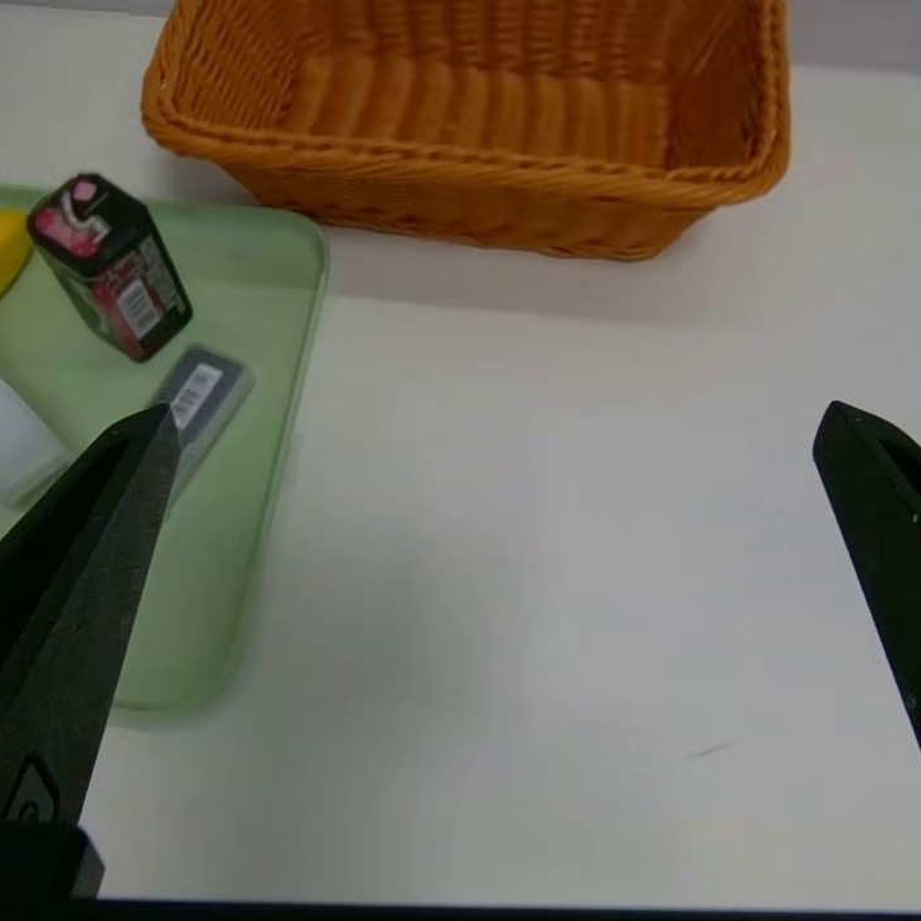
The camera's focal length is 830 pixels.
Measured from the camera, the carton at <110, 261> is 35 centimeters away.
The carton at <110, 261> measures 5 centimeters across.
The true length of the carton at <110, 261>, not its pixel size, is 8 centimeters.
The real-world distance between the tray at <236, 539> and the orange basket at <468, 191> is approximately 20 centimeters.
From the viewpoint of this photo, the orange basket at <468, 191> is 39 centimeters away.
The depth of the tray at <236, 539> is 38 centimeters.
